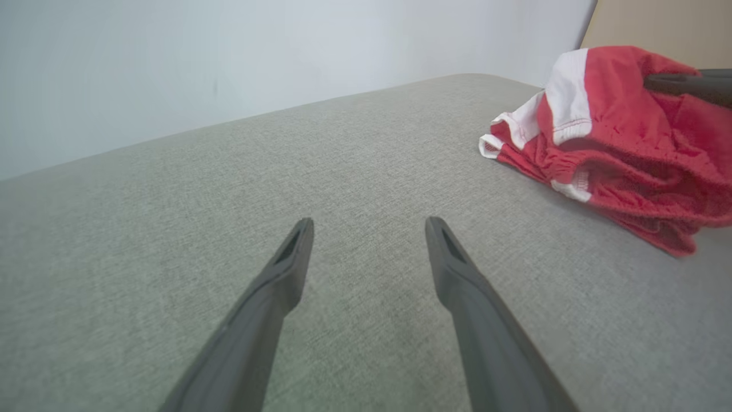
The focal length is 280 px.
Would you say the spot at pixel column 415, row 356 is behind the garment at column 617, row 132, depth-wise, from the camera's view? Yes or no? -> No
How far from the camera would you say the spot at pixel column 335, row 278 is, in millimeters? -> 137 mm
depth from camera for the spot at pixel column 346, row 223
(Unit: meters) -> 0.166 m
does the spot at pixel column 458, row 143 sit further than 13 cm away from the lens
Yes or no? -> Yes
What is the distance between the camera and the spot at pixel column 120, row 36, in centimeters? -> 33.9 cm
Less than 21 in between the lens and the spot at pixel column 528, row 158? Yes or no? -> Yes
